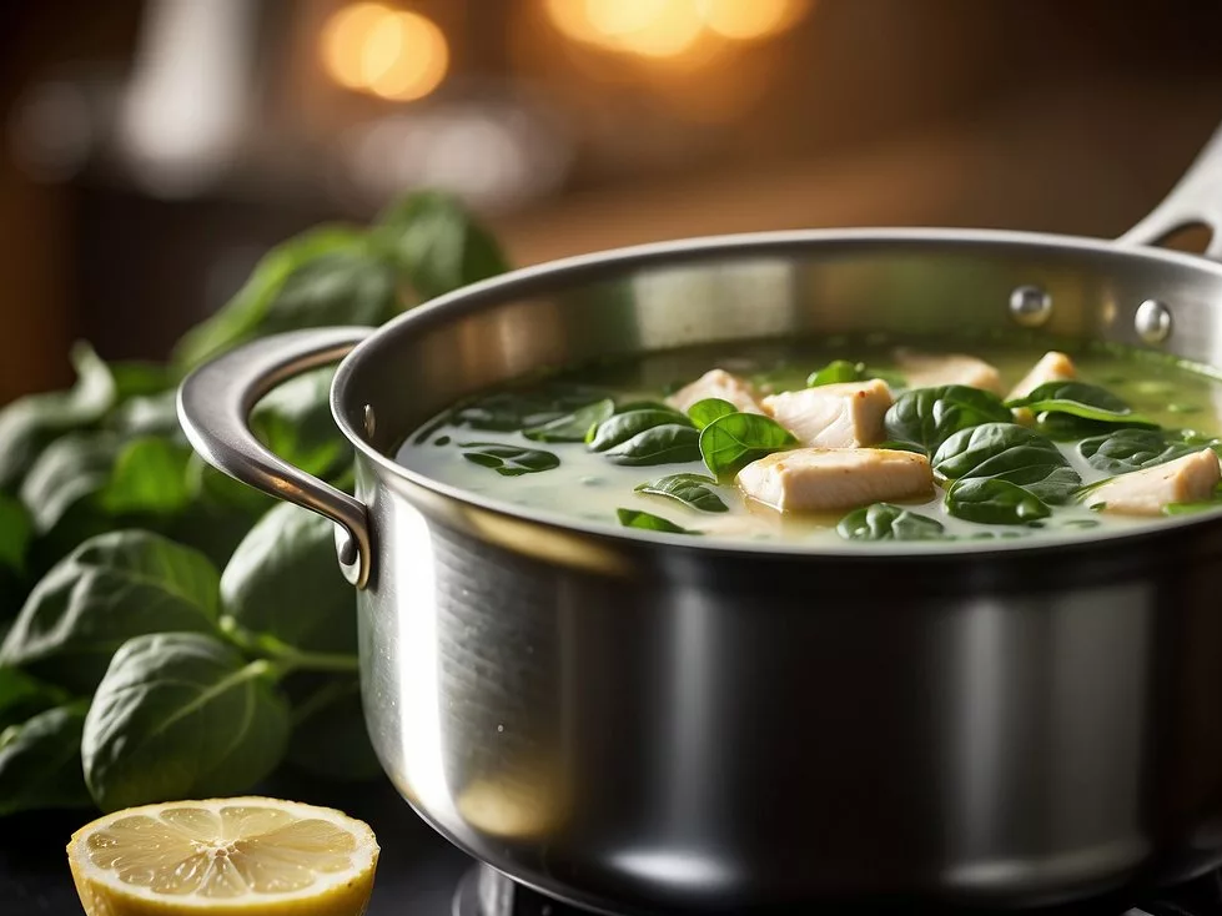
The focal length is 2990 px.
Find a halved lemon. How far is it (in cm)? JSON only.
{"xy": [226, 894], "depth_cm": 60.8}
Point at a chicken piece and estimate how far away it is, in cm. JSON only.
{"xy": [836, 478], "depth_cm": 63.6}
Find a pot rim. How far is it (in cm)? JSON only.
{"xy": [823, 242], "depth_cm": 75.1}
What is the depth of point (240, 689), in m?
0.679
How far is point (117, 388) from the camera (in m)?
0.833
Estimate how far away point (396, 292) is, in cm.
83.1
